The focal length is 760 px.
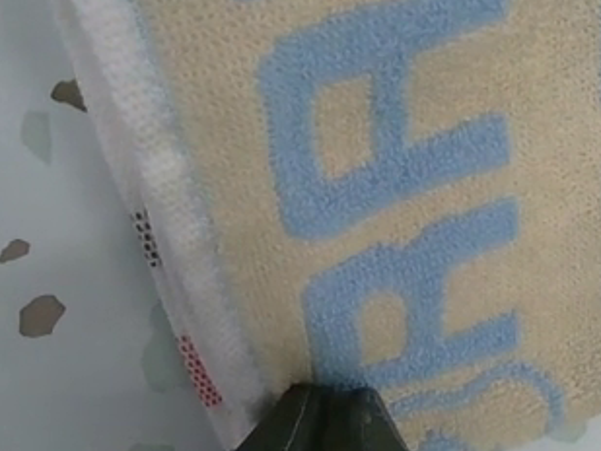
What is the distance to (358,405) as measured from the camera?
4.98 inches

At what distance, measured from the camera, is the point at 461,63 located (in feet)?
0.386

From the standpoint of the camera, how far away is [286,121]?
0.113m

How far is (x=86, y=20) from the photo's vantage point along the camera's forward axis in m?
0.104

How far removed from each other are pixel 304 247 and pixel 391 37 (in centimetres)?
3.5

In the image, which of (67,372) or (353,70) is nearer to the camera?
(353,70)

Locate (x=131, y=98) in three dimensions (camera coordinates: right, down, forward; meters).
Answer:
(-0.023, -0.017, 0.108)

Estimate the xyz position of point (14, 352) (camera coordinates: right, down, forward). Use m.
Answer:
(-0.048, 0.022, 0.132)

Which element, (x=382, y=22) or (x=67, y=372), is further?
(x=67, y=372)

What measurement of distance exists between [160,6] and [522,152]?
0.207 feet

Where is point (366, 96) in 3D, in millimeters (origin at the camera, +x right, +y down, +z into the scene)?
(10, -19, 115)

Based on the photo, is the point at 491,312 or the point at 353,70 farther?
the point at 491,312

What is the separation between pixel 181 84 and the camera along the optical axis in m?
0.108

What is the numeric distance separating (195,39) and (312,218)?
0.107 ft

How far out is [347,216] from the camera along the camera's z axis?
12.3cm

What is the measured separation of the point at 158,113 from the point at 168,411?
2.46 inches

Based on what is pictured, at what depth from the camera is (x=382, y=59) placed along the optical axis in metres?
0.114

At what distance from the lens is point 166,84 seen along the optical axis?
108 millimetres

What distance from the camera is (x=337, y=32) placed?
0.361 ft

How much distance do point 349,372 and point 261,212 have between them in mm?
37

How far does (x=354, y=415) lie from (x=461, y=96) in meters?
0.054
